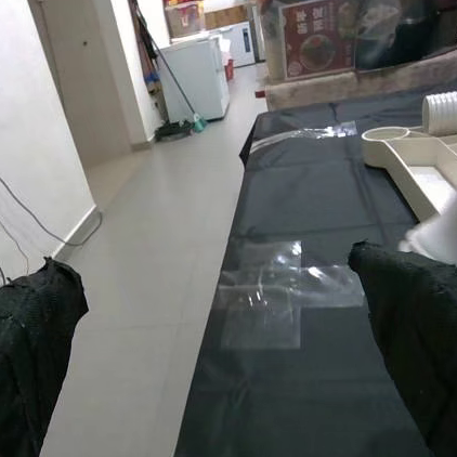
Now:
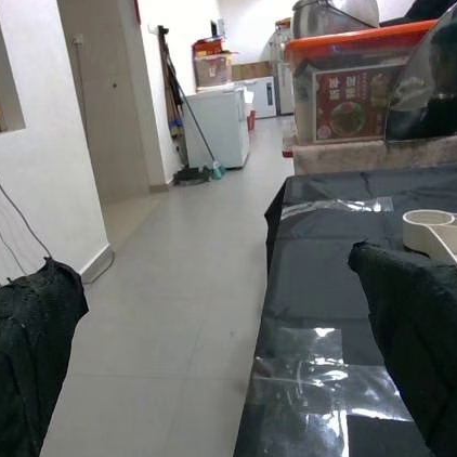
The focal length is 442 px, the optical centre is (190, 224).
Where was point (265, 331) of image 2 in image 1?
[231, 249]
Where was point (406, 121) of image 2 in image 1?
[375, 50]
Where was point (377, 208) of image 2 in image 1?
[341, 133]
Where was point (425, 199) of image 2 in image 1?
[386, 120]
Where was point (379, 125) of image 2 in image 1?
[348, 56]
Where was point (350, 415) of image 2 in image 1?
[304, 308]
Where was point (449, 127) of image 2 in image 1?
[418, 52]
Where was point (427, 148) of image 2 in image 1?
[396, 76]
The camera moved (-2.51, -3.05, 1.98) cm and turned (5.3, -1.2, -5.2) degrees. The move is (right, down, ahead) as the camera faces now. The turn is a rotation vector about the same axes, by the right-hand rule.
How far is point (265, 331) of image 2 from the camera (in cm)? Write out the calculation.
Match in image 1: (231, 249)
Lens distortion: small
Corrected for the turn = (231, 249) rotated by (-5.3, 1.2, 5.2) degrees = (236, 294)
Parallax in y = 294 − 331 = -37 px
Pixels from centre = 294 − 224 = 70 px
Depth = (focal length × move down − pixels from centre × move ahead) / parallax = (442 × (-3.05) − 70 × 1.98) / (-37) = (-1348.1 − 138.6) / (-37) = -1486.7 / (-37) = 40.2 cm
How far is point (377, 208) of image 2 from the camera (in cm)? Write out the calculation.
Match in image 1: (341, 133)
Lens distortion: small
Corrected for the turn = (341, 133) rotated by (-5.3, 1.2, 5.2) degrees = (355, 189)
Parallax in x = 355 − 377 = -22 px
Pixels from centre = 355 − 190 = 165 px
Depth = (focal length × move right − pixels from centre × move ahead) / parallax = (442 × (-2.51) − 165 × 1.98) / (-22) = (-1109.42 − 326.7) / (-22) = -1436.12 / (-22) = 65.3 cm
